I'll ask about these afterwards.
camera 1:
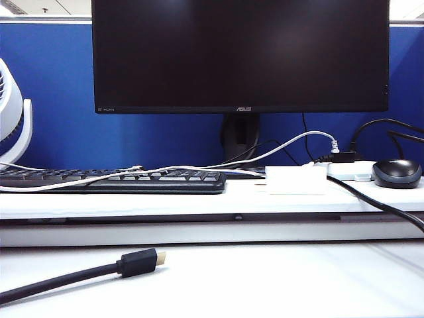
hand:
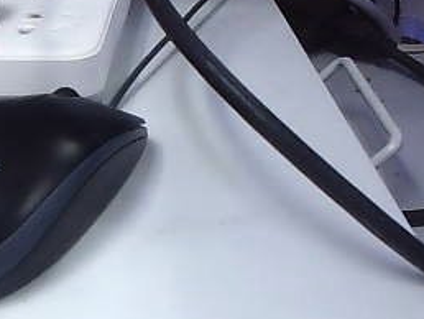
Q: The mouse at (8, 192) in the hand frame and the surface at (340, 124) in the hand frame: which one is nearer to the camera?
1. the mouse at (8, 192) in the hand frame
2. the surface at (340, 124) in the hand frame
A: 1.
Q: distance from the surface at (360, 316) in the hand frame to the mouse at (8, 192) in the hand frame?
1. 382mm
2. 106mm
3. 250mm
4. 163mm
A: 2.
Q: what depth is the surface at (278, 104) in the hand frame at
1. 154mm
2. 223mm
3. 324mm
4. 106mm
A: 3.
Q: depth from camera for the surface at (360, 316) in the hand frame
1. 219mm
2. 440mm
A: 1.
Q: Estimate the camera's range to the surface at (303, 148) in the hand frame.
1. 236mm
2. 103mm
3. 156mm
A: 1.
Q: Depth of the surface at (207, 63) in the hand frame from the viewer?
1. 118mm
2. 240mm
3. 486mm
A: 2.
